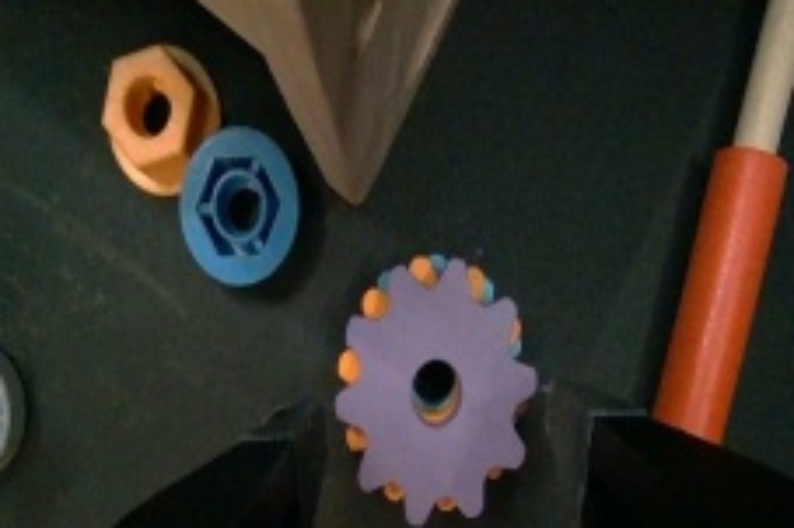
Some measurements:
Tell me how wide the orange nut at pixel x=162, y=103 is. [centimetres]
3.1 cm
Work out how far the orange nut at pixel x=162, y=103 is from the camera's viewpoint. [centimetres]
16.5 cm
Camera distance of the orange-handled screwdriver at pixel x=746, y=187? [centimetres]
15.5 cm
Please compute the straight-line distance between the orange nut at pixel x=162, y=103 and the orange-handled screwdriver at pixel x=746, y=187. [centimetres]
17.2 cm
